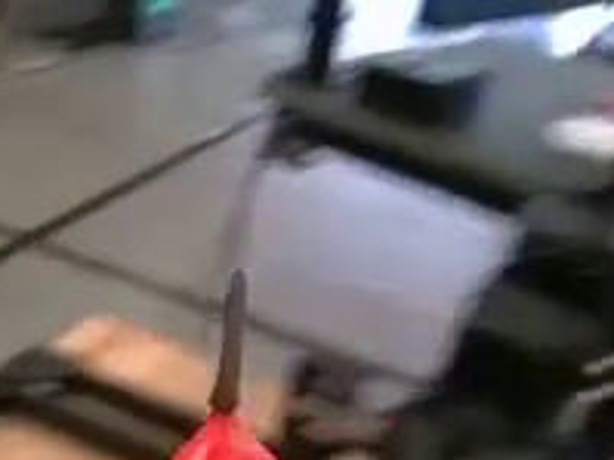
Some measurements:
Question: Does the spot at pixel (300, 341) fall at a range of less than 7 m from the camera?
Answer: Yep.

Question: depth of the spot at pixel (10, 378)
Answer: 0.79 m.

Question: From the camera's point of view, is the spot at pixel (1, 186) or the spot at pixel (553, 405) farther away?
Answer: The spot at pixel (1, 186).

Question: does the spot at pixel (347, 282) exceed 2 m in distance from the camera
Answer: Yep.

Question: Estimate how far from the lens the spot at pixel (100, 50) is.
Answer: 4.97 m.

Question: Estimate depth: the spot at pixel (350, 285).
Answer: 3.17 m.

